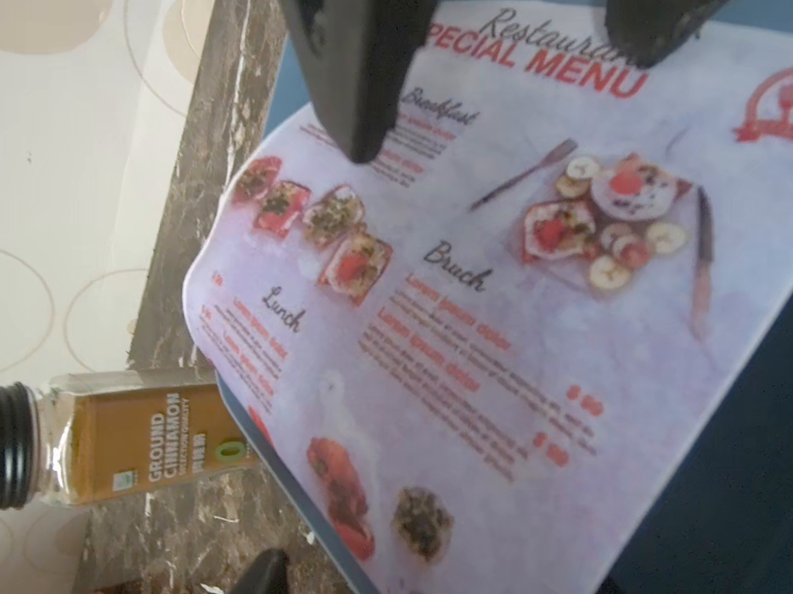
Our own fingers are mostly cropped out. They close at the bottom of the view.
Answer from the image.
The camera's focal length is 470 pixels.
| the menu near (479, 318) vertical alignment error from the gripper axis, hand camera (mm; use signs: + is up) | 43 |
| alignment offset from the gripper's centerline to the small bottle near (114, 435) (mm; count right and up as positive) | [-120, -36] |
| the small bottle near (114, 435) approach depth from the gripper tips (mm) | 80 |
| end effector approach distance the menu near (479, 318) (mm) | 22 |
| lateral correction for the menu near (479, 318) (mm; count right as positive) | 11 |
